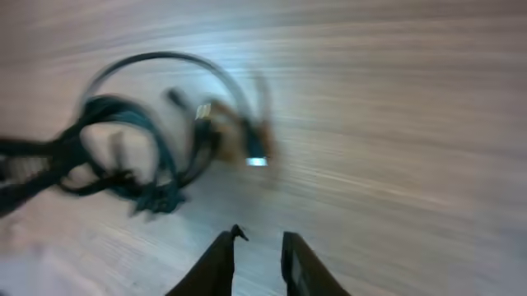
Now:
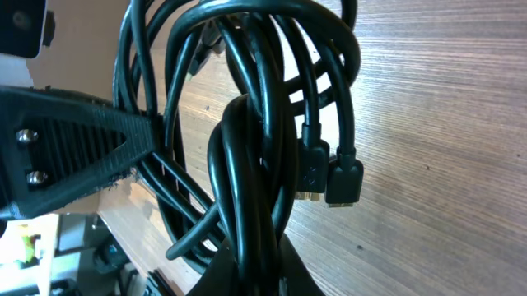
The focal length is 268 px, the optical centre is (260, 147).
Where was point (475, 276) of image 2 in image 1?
[321, 224]
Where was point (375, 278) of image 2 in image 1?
[254, 251]
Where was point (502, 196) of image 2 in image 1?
[326, 153]
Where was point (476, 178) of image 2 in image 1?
[307, 142]
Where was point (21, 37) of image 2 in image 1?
moved
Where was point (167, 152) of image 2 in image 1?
moved
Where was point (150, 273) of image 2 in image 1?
out of view
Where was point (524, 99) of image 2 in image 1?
[323, 71]
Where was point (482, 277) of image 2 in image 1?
[325, 223]
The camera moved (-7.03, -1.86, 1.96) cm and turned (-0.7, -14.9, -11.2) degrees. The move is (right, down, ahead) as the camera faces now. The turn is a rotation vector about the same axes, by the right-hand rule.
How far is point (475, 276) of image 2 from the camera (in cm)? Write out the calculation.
In image 1: (321, 224)
Lens distortion: small
Corrected for the turn = (321, 224) rotated by (0.7, 14.9, 11.2) degrees = (382, 246)
Parallax in x = 382 - 475 = -93 px
Pixels from centre = 382 - 260 = 122 px
Depth = (focal length * move right - pixels from centre * move ahead) / parallax = (268 * (-7.03) - 122 * 1.96) / (-93) = (-1884.04 - 239.12) / (-93) = -2123.16 / (-93) = 22.8 cm
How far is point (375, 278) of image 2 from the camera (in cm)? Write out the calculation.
In image 1: (254, 251)
Lens distortion: small
Corrected for the turn = (254, 251) rotated by (0.7, 14.9, 11.2) degrees = (304, 253)
Parallax in x = 304 - 375 = -71 px
Pixels from centre = 304 - 260 = 44 px
Depth = (focal length * move right - pixels from centre * move ahead) / parallax = (268 * (-7.03) - 44 * 1.96) / (-71) = (-1884.04 - 86.24) / (-71) = -1970.28 / (-71) = 27.8 cm
